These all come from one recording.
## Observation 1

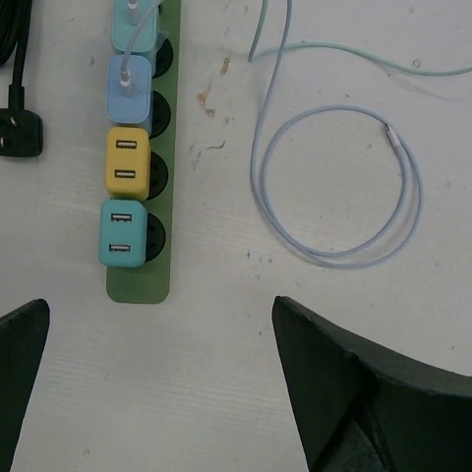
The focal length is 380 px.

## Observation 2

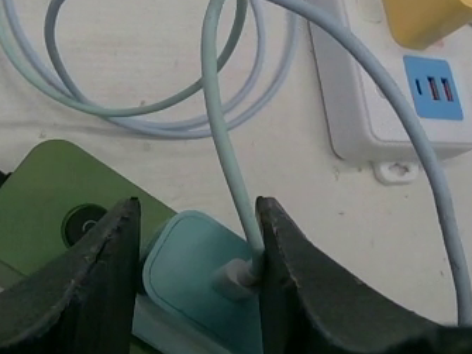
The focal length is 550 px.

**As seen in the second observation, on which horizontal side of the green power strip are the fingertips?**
right

